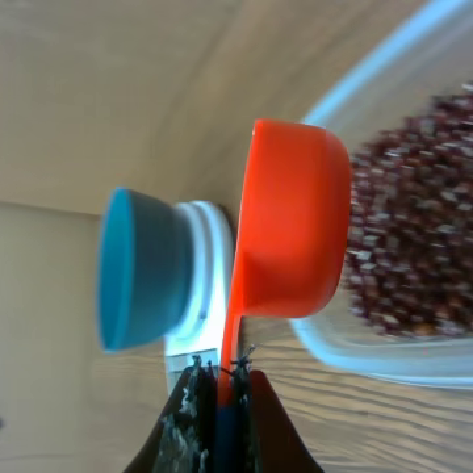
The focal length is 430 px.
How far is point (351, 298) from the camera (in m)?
0.195
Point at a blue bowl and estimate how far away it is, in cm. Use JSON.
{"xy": [146, 238], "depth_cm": 37.2}
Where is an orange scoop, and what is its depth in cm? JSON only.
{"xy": [296, 192], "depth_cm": 10.3}
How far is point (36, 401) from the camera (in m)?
1.058
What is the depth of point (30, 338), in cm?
107.6
